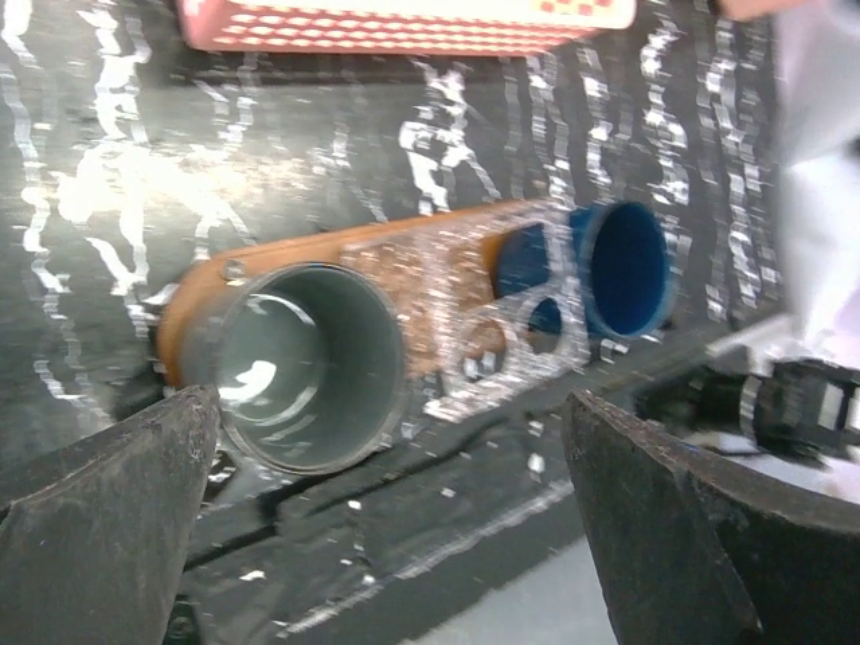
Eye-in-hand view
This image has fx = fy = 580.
- How much left-right adjustment before the fingers are lined up with the pink basket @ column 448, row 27? A rough figure will do. Say it as you would aloud.
- Right: three centimetres.
- How much left-right adjustment before the fingers are lined up with the dark blue mug? A rough figure will do. Say it as you would aloud.
- Right: sixteen centimetres.
- From the fingertips, how far forward (along the gripper axis) is the dark blue mug? A rough figure will do. Say it as you would aloud.
- Twenty-one centimetres.
- Tell me the distance from the camera to the pink basket. A rough figure will do. Say it as you would aloud.
- Thirty-four centimetres.
